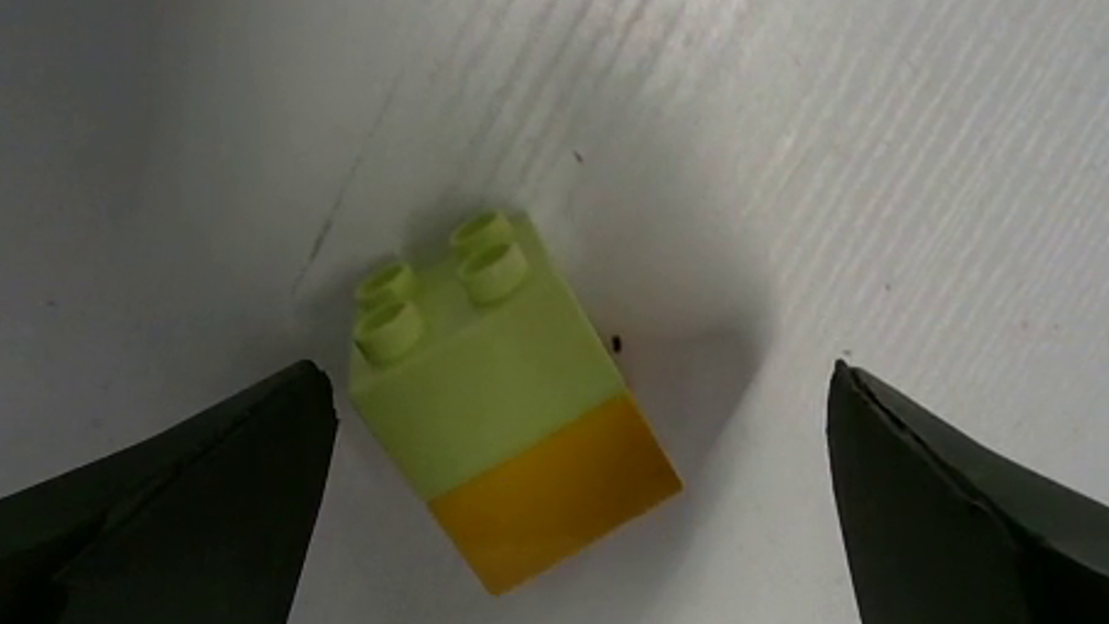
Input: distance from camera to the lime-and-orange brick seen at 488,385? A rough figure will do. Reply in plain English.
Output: It's 127 mm away.
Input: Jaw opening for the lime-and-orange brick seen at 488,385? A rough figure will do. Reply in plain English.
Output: That'd be about 31 mm.
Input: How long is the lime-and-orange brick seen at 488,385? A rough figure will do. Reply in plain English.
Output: It's 49 mm long.
